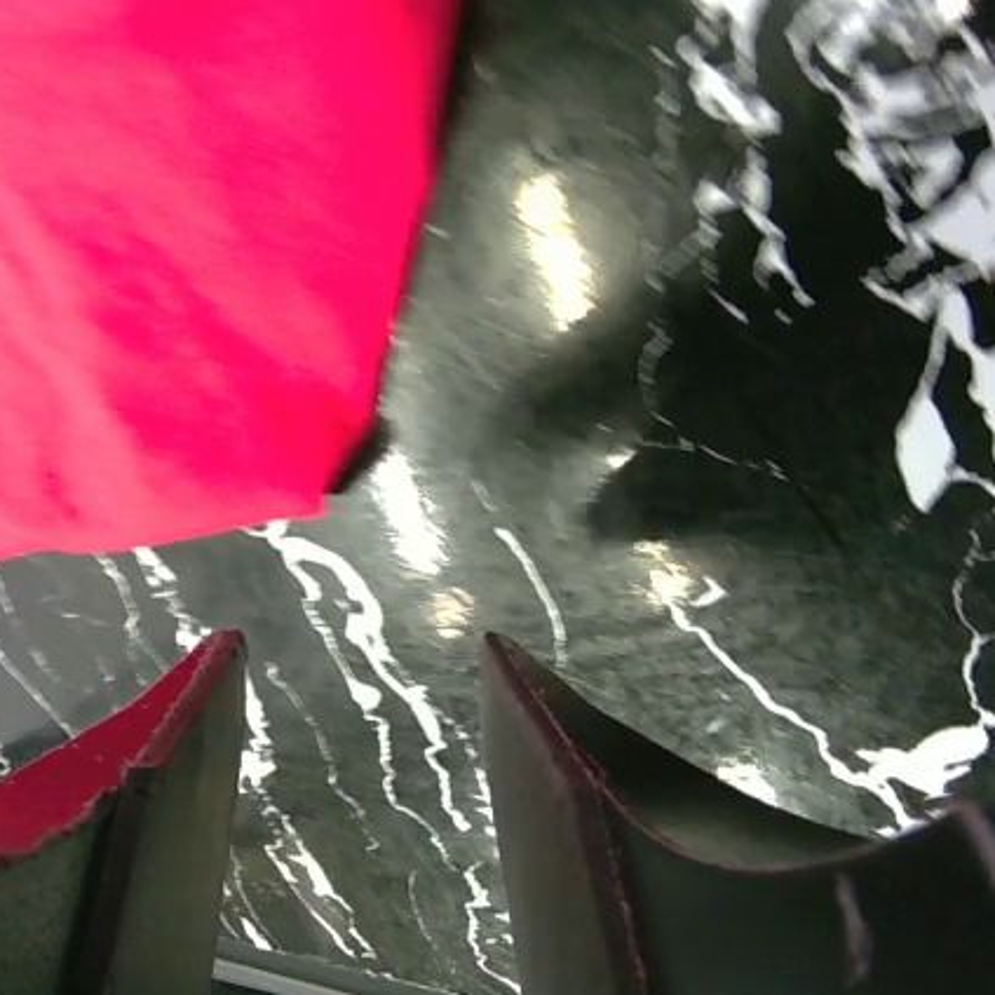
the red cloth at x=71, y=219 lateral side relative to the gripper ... Left.
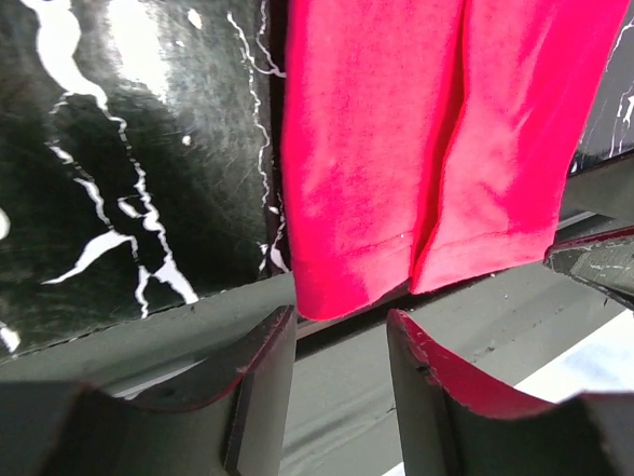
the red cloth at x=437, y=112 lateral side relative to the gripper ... Right.
